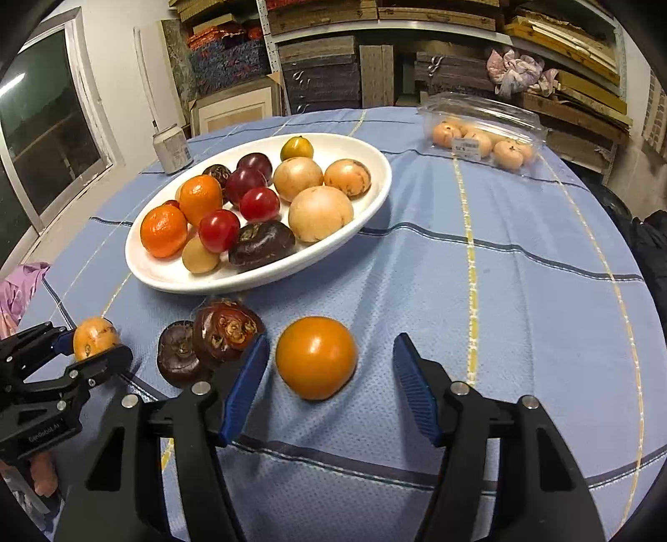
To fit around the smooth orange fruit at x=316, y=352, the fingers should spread 3.6cm.
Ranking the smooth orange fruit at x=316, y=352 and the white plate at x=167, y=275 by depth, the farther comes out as the white plate.
